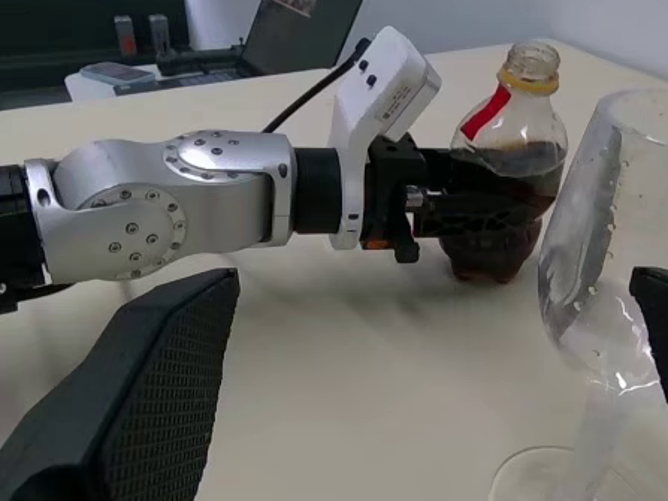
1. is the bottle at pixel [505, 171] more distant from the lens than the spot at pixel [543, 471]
Yes.
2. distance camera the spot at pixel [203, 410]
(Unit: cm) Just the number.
8.7
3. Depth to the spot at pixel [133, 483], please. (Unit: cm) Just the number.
6.5
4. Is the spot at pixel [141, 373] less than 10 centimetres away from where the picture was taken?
Yes.
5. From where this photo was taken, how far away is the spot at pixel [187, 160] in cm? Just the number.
29.5
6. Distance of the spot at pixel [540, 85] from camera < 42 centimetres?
Yes.
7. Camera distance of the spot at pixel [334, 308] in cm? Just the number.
37.6
